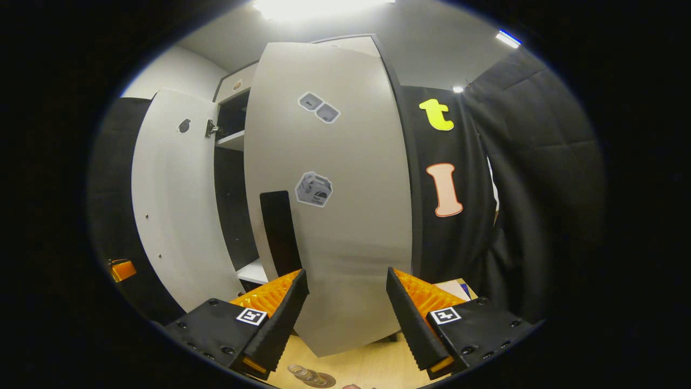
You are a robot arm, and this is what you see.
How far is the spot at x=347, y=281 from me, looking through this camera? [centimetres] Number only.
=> 30.9
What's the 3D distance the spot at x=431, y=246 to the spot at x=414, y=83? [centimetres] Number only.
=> 116.9
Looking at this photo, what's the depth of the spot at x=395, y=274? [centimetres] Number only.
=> 12.8
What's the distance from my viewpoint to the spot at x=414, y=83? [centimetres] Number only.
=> 84.5
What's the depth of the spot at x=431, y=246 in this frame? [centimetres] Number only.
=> 77.6
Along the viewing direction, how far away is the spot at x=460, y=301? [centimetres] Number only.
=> 7.0
